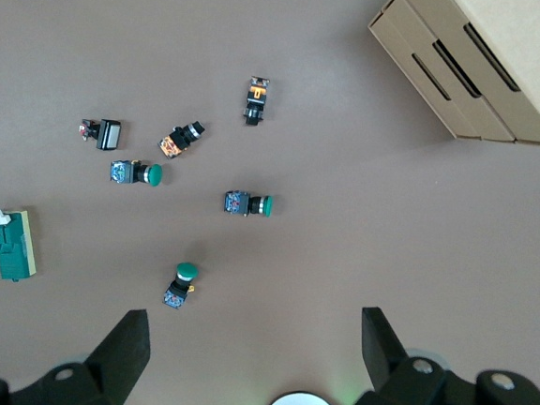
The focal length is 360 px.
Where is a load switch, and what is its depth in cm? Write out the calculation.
Location: (10, 242)
Edge pixels: (5, 212), (15, 281)
Size in the image = √((15 - 5)² + (281 - 212)²) = 70 px
Physical size ≈ 12.5 cm
Depth = focal length × physical size / size in the image = 360 × 12.5 / 70 = 64.3 cm
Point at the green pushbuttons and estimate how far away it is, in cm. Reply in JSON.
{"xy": [249, 205], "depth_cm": 62.0}
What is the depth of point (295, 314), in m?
0.676
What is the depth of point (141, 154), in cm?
63.0
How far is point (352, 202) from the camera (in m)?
0.639
